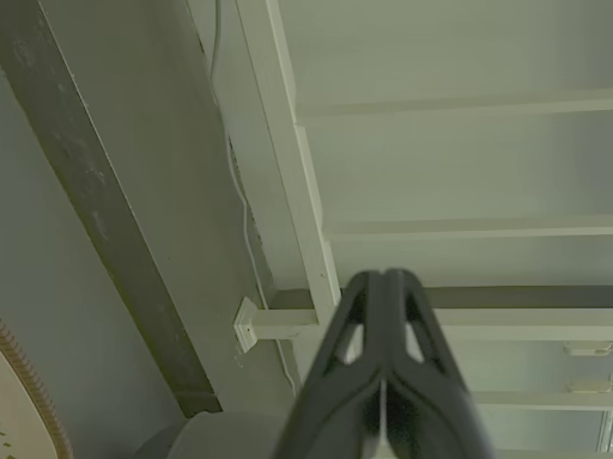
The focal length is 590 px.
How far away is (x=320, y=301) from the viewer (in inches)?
36.70

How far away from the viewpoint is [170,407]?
3.041ft

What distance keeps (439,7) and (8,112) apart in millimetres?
579

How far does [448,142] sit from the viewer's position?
95.9cm

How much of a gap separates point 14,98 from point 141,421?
18.20 inches

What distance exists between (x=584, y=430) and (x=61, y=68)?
110.5 centimetres

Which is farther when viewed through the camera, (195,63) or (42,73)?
(195,63)

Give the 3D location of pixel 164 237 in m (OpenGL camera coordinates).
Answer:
(-0.185, -0.011, -0.793)

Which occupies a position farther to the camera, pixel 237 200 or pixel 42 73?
pixel 237 200

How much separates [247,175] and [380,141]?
23.9 cm

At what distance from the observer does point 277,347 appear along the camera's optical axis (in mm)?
1196

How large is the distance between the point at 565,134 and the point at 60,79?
2.365ft

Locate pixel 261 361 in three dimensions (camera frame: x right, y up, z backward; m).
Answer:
(-0.083, -0.252, -1.114)

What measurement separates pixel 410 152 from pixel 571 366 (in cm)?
50.9

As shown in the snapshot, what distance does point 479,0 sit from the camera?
2.717 feet

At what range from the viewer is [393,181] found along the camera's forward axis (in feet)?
3.326

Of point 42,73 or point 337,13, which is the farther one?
point 337,13

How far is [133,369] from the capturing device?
83.5 cm

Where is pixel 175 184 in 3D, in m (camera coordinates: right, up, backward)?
(-0.177, 0.061, -0.824)

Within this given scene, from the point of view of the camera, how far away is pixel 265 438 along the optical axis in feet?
2.350

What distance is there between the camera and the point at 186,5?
2.884ft
